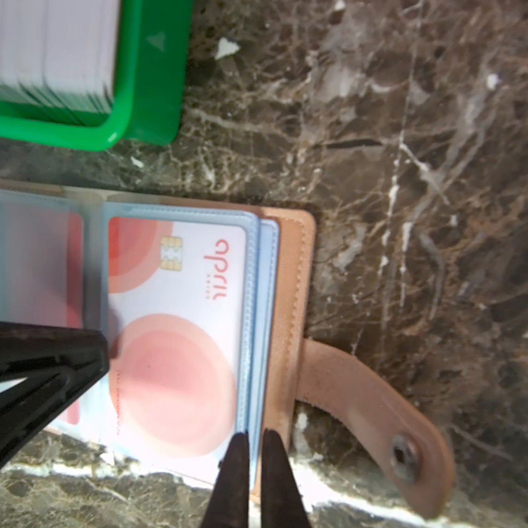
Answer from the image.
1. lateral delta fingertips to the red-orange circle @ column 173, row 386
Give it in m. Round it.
left 0.03 m
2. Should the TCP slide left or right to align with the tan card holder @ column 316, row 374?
right
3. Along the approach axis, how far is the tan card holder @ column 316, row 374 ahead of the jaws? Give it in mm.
approximately 20 mm
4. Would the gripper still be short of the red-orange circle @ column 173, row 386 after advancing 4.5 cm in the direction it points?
no
